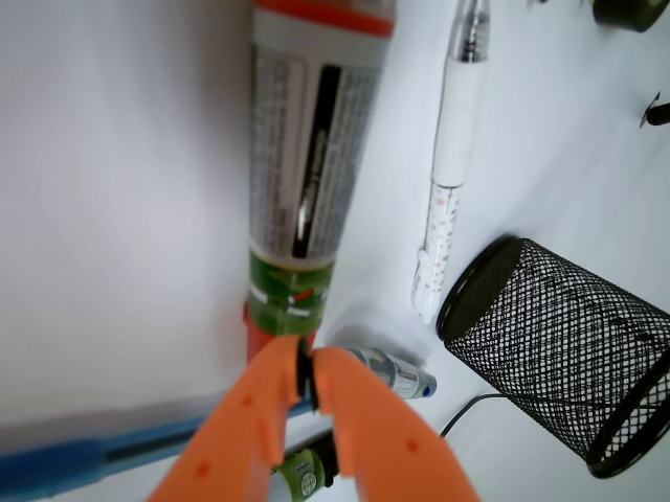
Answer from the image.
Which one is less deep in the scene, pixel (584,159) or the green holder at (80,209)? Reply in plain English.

This photo doesn't show any green holder.

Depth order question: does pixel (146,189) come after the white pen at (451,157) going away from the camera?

Nope

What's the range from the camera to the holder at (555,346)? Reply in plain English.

Depth: 18.4 centimeters.

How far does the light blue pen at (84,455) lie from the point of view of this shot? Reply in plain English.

7.9 centimeters, roughly.

